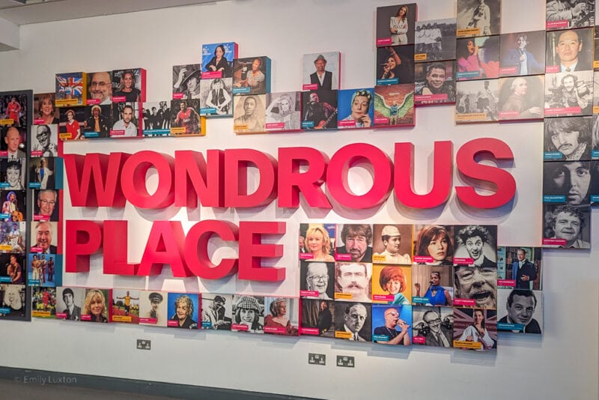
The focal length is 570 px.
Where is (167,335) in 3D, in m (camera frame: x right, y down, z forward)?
(-1.12, 1.14, 4.82)

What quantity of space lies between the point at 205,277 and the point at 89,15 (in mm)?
2595

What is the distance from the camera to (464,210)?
409 centimetres

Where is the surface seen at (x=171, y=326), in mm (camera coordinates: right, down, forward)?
(-1058, 1046, 4730)

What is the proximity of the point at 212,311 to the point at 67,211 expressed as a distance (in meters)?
1.68

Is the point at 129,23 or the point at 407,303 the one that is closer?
the point at 407,303

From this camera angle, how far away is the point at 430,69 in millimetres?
4176

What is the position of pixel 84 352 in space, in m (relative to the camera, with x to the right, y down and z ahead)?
(-1.90, 1.35, 5.05)

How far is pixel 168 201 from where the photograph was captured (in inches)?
186

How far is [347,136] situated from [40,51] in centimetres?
304

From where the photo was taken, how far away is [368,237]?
427 centimetres

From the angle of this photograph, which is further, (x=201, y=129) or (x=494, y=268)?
(x=201, y=129)

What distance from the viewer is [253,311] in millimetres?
4527

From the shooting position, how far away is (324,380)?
4398 mm

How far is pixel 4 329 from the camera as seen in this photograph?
533cm

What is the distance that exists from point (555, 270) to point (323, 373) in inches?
72.9

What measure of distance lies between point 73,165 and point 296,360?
2522 mm

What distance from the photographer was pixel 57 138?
204 inches

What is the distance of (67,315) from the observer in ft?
16.6

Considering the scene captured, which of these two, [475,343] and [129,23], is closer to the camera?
[475,343]

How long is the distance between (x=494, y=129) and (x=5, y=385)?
15.3ft
